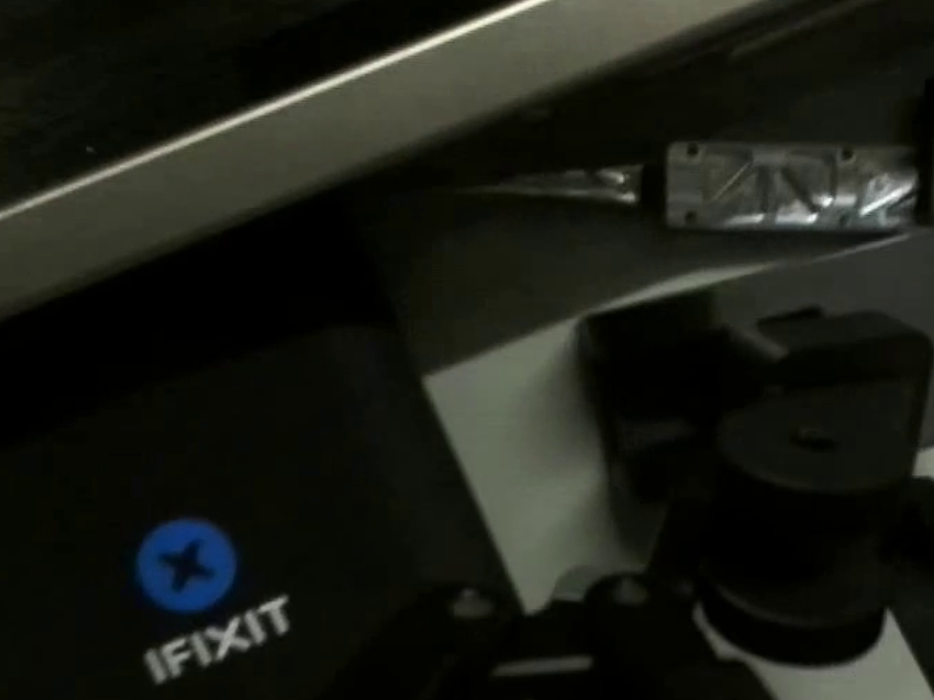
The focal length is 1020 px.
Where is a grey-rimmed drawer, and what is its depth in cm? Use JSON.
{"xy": [345, 127], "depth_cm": 18.3}
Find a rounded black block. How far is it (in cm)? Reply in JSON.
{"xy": [817, 458], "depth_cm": 14.8}
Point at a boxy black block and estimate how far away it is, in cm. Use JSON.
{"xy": [641, 382], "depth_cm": 23.1}
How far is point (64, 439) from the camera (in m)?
0.225
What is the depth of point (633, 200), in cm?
25.1
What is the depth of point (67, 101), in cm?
101.9
